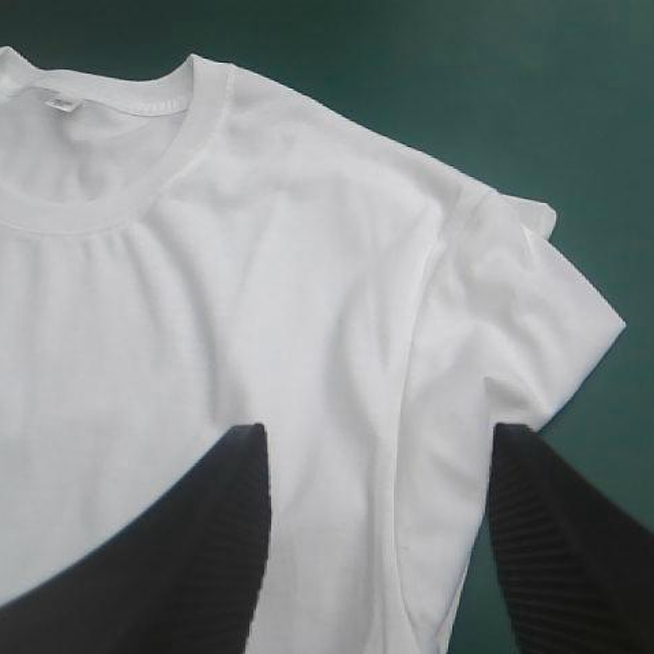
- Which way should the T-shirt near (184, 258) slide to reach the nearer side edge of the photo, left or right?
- Left
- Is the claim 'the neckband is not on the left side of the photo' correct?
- No
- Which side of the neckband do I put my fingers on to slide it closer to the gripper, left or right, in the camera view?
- Left
